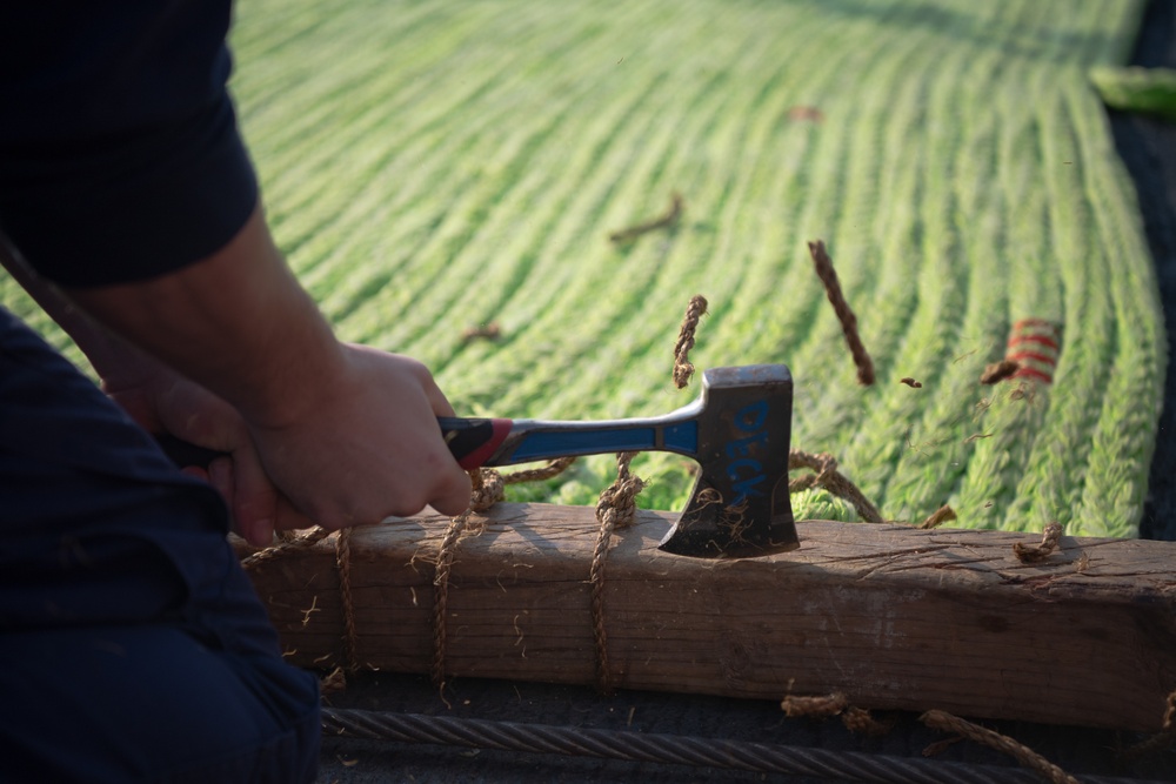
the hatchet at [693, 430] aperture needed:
0.11 m
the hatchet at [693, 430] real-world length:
0.37 m
